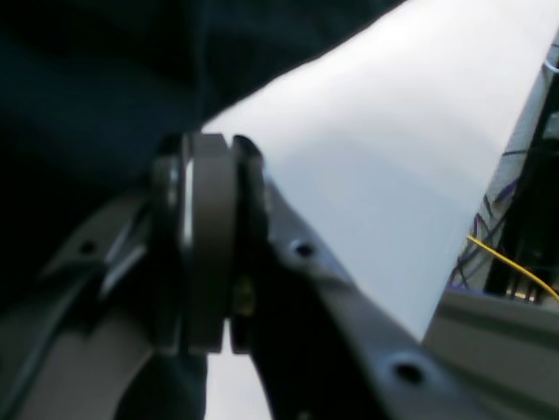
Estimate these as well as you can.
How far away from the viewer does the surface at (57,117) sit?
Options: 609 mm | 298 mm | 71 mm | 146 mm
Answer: 146 mm
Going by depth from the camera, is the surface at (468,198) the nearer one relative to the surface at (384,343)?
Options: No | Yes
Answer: No
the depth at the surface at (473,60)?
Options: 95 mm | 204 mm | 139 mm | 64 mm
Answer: 204 mm
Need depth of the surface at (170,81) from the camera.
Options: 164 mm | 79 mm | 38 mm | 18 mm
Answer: 164 mm
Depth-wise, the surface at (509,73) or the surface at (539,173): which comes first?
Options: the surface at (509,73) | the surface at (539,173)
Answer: the surface at (509,73)
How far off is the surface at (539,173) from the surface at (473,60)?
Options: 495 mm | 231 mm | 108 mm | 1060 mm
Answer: 1060 mm
